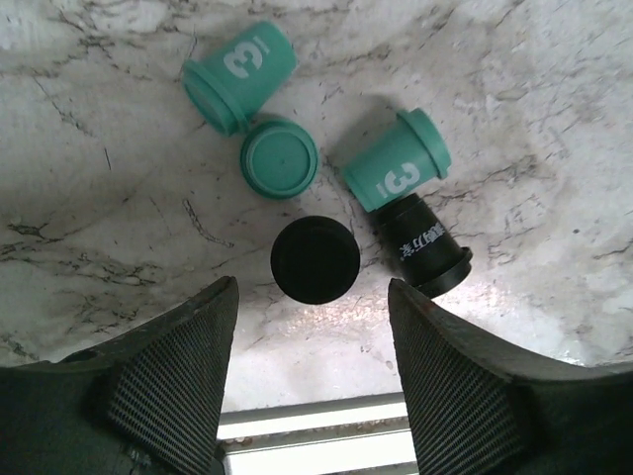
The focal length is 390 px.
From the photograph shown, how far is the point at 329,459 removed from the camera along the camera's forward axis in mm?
216

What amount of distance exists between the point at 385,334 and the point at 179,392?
0.447 ft

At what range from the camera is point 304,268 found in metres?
0.153

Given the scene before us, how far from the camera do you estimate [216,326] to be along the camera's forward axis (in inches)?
4.67

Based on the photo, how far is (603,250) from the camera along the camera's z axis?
0.688ft

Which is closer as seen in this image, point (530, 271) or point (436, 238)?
point (436, 238)

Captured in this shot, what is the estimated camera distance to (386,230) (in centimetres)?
17.7

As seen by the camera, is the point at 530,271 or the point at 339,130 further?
the point at 530,271

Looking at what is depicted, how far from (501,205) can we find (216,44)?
161 mm

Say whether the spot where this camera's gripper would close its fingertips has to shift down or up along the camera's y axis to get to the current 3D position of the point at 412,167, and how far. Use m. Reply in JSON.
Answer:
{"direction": "up", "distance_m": 0.048}

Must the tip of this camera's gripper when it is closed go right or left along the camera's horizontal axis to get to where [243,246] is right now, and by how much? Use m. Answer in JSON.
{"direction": "left", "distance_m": 0.029}

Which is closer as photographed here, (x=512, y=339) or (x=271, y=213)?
(x=271, y=213)

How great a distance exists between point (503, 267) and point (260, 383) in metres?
0.143

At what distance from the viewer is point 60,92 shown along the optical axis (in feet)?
0.564

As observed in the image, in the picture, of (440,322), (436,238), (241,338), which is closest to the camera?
(440,322)

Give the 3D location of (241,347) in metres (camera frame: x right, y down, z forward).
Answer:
(-0.038, 0.056, 0.199)

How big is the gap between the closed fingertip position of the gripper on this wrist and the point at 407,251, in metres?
0.054

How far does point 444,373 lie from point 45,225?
0.186 meters

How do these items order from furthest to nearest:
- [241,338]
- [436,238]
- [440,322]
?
[241,338]
[436,238]
[440,322]

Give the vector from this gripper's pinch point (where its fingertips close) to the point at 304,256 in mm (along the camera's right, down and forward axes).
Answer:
(2, -11, 3)

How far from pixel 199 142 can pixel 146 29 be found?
2.11 inches

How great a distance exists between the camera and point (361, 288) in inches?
7.88

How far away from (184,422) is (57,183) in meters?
0.142

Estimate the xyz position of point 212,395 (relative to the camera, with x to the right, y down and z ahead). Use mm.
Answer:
(-31, 46, 115)

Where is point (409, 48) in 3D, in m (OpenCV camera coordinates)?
(0.045, -0.090, 0.183)

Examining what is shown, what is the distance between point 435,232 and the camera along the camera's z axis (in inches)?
6.74

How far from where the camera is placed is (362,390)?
0.210 metres
